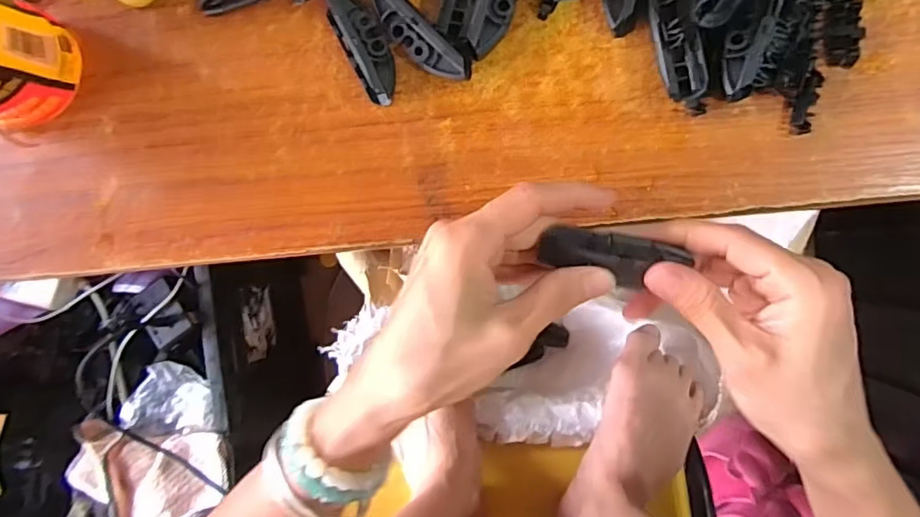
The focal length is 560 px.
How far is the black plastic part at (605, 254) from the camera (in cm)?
25.7
